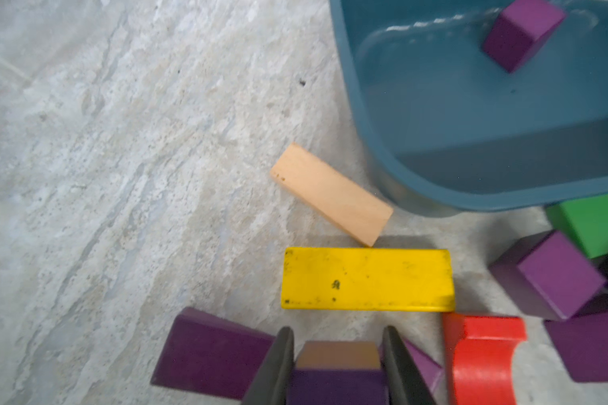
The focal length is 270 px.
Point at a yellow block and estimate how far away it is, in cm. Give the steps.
Pixel: (369, 279)
Edge pixels: (282, 277), (452, 280)
Span in the image = sqrt((452 - 282)**2 + (280 - 277)**2) = 170 px
Actual span ~ 8.8 cm
Depth = focal length * actual span / span in the image = 270 * 8.8 / 170 = 14.0 cm
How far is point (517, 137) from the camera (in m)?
0.173
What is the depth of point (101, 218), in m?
0.173
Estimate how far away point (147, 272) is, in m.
0.162
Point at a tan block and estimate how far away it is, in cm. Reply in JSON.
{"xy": [331, 192], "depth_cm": 15.5}
